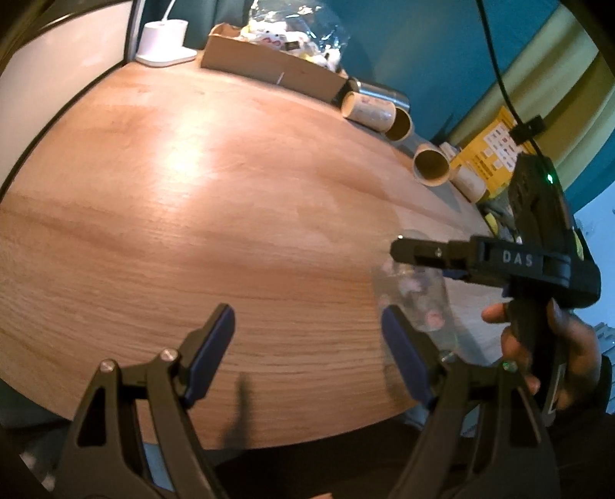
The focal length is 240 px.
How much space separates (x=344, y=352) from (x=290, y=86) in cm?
42.6

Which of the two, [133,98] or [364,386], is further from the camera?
[133,98]

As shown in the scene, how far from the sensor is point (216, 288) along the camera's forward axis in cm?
15.0

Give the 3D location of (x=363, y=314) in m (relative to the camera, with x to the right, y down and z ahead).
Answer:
(0.049, 0.056, 0.194)

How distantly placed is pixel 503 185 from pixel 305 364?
700mm

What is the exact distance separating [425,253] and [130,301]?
0.200 metres

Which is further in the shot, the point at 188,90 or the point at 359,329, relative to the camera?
the point at 188,90

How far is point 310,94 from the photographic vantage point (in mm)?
376

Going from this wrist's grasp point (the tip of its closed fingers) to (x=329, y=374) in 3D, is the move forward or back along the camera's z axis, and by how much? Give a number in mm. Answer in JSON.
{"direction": "forward", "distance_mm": 24}

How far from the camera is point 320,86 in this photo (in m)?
0.361

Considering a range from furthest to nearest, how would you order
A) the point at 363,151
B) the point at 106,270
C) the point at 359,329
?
the point at 363,151 > the point at 359,329 > the point at 106,270

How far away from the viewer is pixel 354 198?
269 millimetres

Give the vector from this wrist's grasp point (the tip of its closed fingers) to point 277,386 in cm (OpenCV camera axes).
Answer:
(-2.0, 5.5, 0.5)

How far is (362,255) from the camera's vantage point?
0.228 metres

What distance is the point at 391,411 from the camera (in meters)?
0.158

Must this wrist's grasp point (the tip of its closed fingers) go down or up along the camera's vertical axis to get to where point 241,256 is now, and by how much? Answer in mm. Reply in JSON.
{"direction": "up", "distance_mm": 29}

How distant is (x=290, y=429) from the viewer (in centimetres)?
12.2

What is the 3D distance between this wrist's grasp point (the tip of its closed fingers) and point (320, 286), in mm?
60

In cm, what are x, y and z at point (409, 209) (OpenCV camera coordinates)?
(15.0, -5.8, 32.0)

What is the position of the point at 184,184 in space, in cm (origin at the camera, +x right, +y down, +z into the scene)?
(-10.4, -5.6, 17.6)

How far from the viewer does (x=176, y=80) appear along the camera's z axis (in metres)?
0.243

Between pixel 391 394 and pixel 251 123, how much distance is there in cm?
32.8

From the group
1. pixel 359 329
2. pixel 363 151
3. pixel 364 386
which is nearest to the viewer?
pixel 364 386

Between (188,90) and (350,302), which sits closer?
(350,302)

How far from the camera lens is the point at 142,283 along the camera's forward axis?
12.6cm

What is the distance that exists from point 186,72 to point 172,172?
0.249m

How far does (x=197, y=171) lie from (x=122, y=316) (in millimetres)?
138
